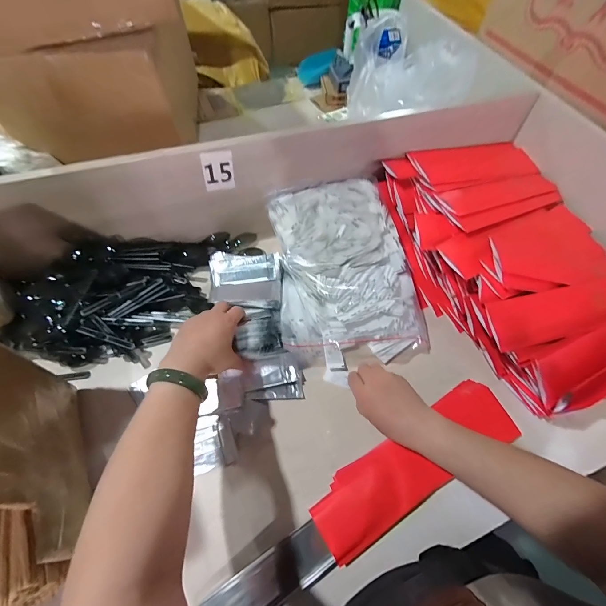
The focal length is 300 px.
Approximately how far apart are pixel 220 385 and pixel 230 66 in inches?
57.59

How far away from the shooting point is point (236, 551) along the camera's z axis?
0.39m

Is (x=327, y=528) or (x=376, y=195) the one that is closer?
(x=327, y=528)

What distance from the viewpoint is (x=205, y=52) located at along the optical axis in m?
1.26

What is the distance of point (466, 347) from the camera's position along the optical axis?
541 millimetres

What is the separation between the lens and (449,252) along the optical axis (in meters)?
0.53

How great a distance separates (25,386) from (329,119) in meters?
0.78

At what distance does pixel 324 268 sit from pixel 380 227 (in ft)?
0.44

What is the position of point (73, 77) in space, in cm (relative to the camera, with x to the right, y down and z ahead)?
(-39.5, -38.8, 52.0)

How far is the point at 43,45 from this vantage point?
1.572 ft

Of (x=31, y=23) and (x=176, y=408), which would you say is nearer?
(x=176, y=408)

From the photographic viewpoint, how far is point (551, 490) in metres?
0.31

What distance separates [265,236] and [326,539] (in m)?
0.52

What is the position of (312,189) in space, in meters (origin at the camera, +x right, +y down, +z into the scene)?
(0.019, -0.220, 0.587)

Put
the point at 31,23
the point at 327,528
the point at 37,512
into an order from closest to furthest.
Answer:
the point at 37,512, the point at 327,528, the point at 31,23

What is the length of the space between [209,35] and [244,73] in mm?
186

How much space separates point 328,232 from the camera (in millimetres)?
538

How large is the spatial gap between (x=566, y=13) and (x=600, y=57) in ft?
0.33

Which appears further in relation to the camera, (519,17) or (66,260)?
(519,17)

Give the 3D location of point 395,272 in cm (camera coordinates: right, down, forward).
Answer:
(16.4, -5.5, 53.6)

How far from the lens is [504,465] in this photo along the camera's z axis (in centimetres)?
34.0

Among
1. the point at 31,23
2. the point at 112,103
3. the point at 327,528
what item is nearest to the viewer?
the point at 327,528

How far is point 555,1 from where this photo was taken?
544 millimetres
